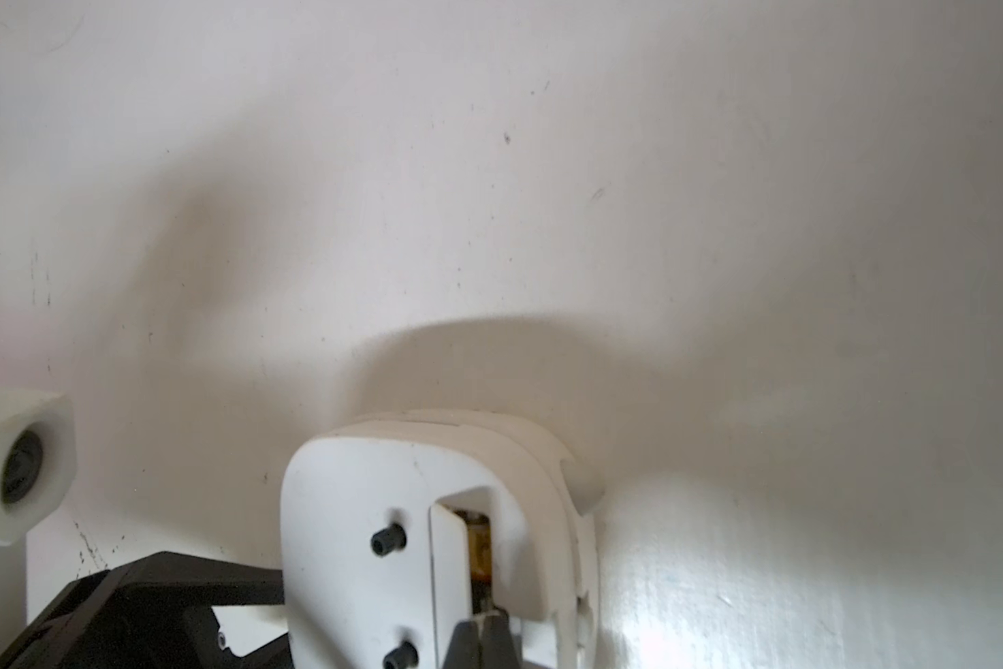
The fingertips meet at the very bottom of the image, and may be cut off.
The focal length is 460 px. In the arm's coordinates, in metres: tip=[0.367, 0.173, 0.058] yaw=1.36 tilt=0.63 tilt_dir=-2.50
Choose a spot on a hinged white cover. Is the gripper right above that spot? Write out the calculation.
Hinged white cover: pixel (449, 573)
Going straight down, the gripper lands at: (551, 560)
Offset right in the picture: about -0.010 m
Offset up in the picture: about 0.010 m (as if seen from straight overhead; perspective puts the point's pixel below the landing spot)
Picture right, in the arm's axes = (cos(yaw), sin(yaw)) = (cos(1.36), sin(1.36)) = (0.209, 0.978)
Picture up, in the arm's axes = (-sin(yaw), cos(yaw)) = (-0.978, 0.209)
Move = offset right * picture right + offset up * picture up = -0.010 * (0.209, 0.978) + 0.010 * (-0.978, 0.209) = (-0.012, -0.008) m
New position = tip + move = (0.367, 0.173) + (-0.012, -0.008) = (0.355, 0.165) m
Length of the move = sqrt((-0.012)^2 + (-0.008)^2) = 0.014 m
Lined up (within 0.02 m)? 0.014 < 0.02, so yes
